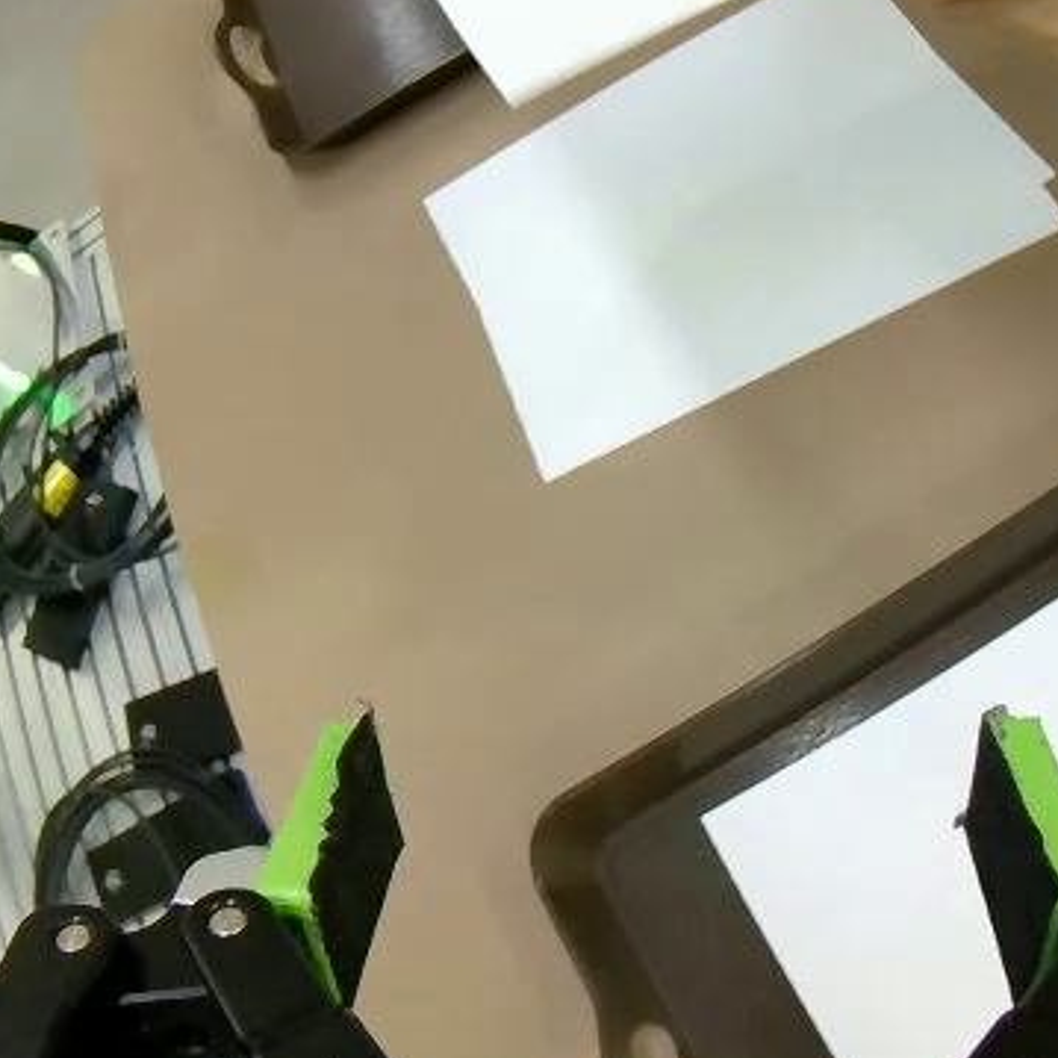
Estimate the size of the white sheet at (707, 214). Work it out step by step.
Real size ≈ 29.4 cm
Edge pixels: (488, 325), (965, 86)
Size in the image = √((965 − 488)² + (325 − 86)²) = 534 px
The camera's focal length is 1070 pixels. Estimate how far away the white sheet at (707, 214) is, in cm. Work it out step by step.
Distance = focal length × real size / size in the image = 1070 × 29.4 / 534 = 58.9 cm
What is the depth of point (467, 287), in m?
0.58
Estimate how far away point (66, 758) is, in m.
0.66
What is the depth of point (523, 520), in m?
0.52
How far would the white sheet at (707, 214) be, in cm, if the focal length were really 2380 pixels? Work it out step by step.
Distance = focal length × real size / size in the image = 2380 × 29.4 / 534 = 131.0 cm
